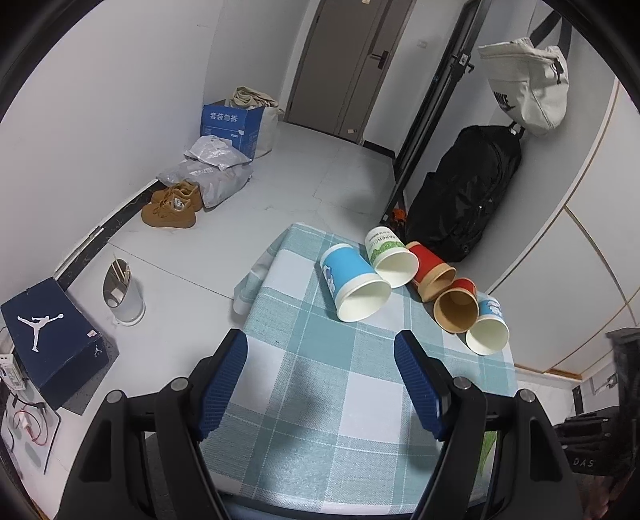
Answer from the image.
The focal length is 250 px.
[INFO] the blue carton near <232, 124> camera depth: 107.1 cm
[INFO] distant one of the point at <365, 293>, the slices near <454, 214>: not in this picture
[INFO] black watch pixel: not in this picture
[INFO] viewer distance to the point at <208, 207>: 96.7 cm
